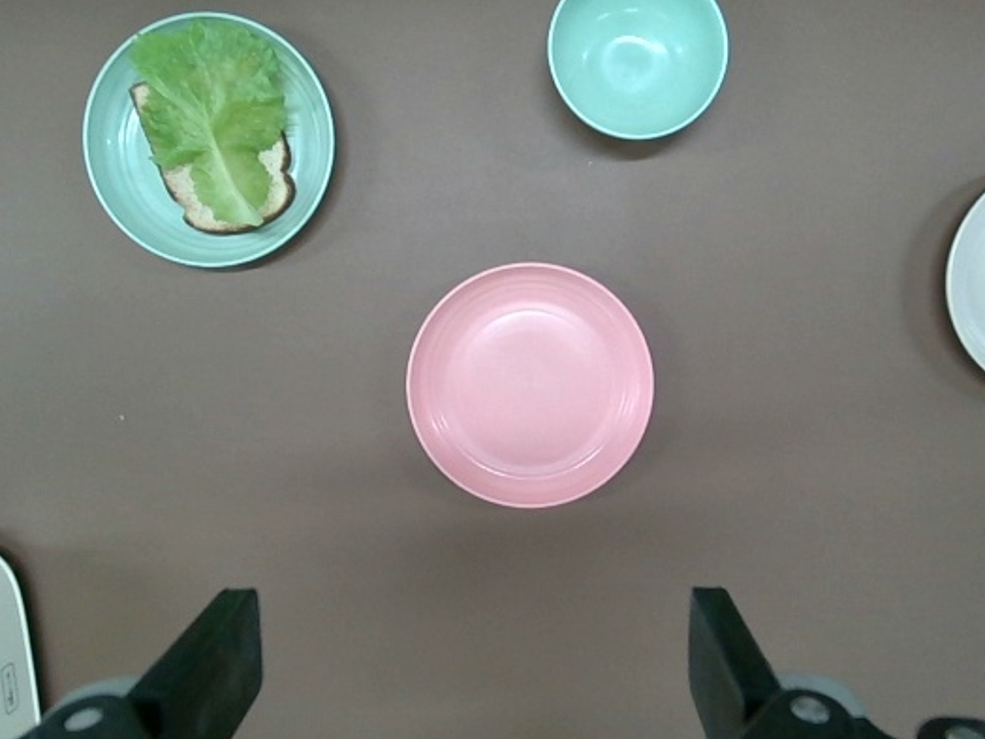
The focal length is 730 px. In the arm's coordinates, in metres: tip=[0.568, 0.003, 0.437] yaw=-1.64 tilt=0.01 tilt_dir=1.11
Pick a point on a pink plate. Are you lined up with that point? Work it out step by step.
Pink plate: at (531, 377)
Where the gripper would land: (515, 360)
Error right in the image ≈ 0.012 m
Error up in the image ≈ -0.014 m
Image right, in the arm's axes = (cos(yaw), sin(yaw)) = (cos(-1.64), sin(-1.64)) = (-0.069, -0.998)
Image up, in the arm's axes = (-sin(yaw), cos(yaw)) = (0.998, -0.069)
Move = error right × image right + error up × image up = 0.012 × (-0.069, -0.998) + (-0.014) × (0.998, -0.069) = (-0.015, -0.011) m
New position = tip + move = (0.568, 0.003) + (-0.015, -0.011) = (0.553, -0.008) m
Length of the move = √((-0.015)² + (-0.011)²) = 0.019 m
Lined up (within 0.02 m)? 0.019 < 0.02, so yes
